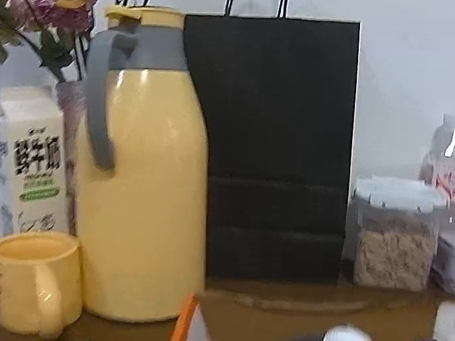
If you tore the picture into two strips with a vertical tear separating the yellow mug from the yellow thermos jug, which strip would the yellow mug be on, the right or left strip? Left
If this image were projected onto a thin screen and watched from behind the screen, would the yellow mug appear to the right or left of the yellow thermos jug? Right
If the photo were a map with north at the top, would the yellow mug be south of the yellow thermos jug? Yes
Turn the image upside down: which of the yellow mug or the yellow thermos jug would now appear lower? The yellow thermos jug
